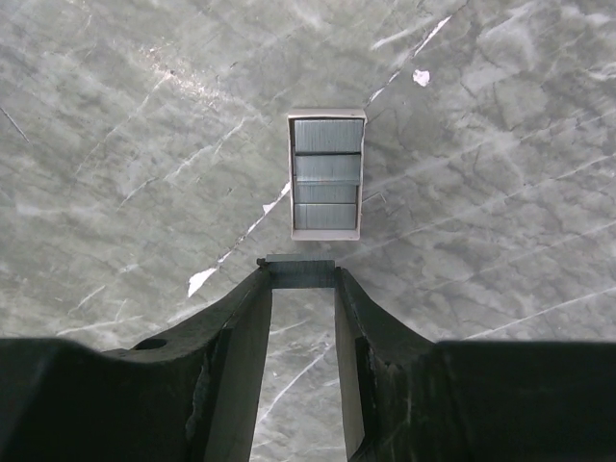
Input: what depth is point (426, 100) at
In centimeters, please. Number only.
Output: 15.2
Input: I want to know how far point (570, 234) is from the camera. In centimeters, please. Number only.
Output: 17.9
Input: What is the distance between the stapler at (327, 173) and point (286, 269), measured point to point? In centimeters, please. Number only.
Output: 4.6
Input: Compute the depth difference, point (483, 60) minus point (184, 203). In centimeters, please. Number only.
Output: -2.8
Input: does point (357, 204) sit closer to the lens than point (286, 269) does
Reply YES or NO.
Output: NO
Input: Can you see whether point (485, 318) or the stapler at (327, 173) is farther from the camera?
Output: point (485, 318)
